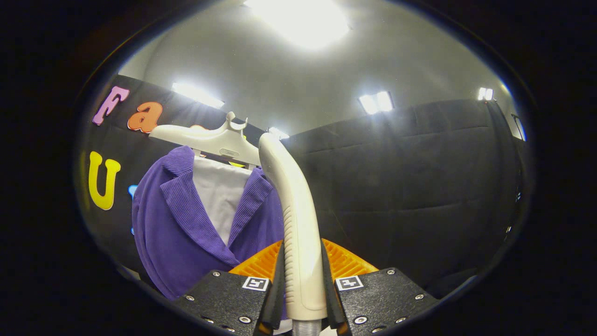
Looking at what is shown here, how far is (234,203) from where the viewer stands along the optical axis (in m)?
0.278

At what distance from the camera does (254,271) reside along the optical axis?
77mm

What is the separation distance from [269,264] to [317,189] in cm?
73.5

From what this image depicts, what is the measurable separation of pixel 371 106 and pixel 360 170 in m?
1.862

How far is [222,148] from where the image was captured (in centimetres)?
30.3

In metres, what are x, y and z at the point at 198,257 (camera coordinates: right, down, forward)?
(-0.178, 0.166, 0.178)

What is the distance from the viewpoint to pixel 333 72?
1.452 metres

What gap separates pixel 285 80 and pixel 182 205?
2.038m

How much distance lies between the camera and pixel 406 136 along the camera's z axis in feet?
1.942

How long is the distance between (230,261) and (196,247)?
66mm

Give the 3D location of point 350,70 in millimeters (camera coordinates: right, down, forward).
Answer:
(587, -1464, 1389)

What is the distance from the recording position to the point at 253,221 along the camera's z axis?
11.27 inches

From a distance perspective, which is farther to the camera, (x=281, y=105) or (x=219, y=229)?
(x=281, y=105)

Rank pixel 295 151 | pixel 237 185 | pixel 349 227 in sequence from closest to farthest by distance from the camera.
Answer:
pixel 237 185 < pixel 349 227 < pixel 295 151

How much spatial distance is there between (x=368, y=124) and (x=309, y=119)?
1840mm

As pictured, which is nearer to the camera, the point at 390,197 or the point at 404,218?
the point at 404,218

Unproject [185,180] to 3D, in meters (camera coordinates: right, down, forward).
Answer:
(-0.191, 0.013, 0.198)

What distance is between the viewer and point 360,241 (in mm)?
593

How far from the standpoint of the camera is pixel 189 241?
0.583 ft

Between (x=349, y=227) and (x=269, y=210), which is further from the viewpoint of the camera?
(x=349, y=227)

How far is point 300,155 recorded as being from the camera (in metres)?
0.983

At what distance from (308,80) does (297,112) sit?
27.54 inches

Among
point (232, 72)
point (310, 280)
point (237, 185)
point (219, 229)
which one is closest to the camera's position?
point (310, 280)
